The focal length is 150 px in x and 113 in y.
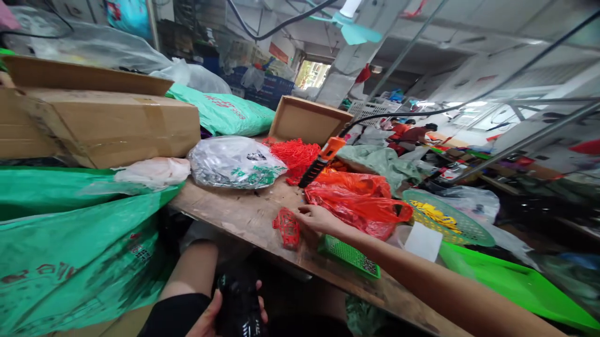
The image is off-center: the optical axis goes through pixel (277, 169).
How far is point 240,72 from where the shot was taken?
2240mm

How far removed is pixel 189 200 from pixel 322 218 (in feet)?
1.15

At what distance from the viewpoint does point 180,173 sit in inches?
16.48

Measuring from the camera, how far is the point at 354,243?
0.28m

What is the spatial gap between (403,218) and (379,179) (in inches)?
6.53

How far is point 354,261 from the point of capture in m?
0.36

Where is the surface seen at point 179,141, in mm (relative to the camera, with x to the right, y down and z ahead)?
(-321, -122, 489)

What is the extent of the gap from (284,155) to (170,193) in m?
0.41

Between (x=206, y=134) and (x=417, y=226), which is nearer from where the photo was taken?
(x=417, y=226)

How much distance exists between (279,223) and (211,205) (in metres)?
0.20

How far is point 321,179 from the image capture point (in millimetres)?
562

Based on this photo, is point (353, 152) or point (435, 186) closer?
point (353, 152)

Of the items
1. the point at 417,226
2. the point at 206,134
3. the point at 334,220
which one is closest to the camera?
the point at 334,220

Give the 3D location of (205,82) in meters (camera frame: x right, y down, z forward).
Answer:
(-0.433, -0.698, 0.902)

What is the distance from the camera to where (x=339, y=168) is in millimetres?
781

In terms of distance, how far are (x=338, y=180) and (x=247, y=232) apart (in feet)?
1.22

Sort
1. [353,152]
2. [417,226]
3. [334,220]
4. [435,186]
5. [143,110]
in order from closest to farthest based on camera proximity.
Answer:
[334,220] < [143,110] < [417,226] < [353,152] < [435,186]

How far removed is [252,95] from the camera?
2.42 m

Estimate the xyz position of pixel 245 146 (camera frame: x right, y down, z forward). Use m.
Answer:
(-0.103, -0.096, 0.482)

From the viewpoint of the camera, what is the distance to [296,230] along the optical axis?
0.38 metres

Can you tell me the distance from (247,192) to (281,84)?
102.89 inches

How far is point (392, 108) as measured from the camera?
453.1cm
